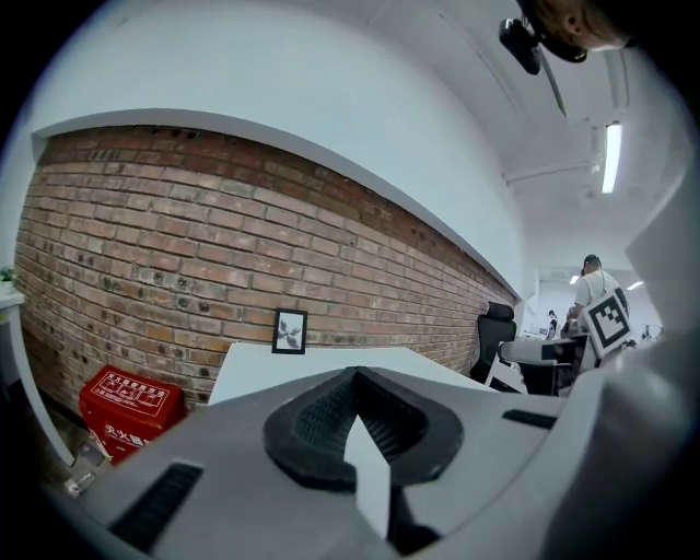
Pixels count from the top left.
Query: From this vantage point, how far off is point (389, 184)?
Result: 567 millimeters
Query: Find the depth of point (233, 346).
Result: 440 millimeters
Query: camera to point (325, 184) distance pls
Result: 591 millimeters
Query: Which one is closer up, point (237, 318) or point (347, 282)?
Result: point (237, 318)
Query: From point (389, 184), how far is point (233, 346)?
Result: 788 millimeters
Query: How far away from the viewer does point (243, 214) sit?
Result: 468 millimeters
